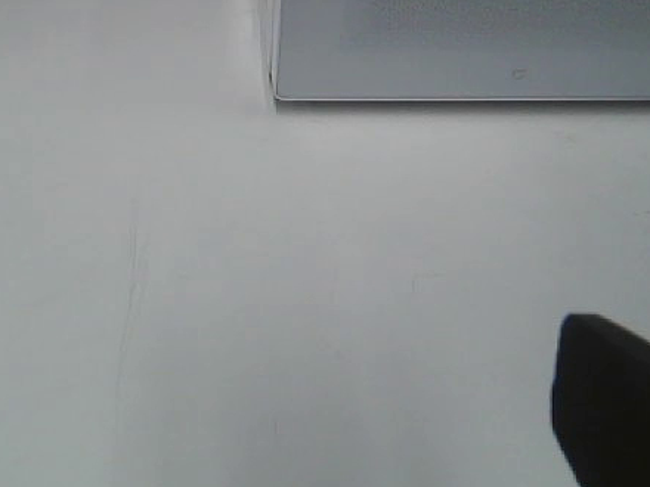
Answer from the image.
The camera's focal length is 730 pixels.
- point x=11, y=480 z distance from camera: 13.7 in
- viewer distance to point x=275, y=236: 17.8 in
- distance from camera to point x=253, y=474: 14.2 in
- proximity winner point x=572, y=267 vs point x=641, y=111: point x=572, y=267
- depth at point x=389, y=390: 15.5 in
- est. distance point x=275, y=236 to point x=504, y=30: 7.9 in
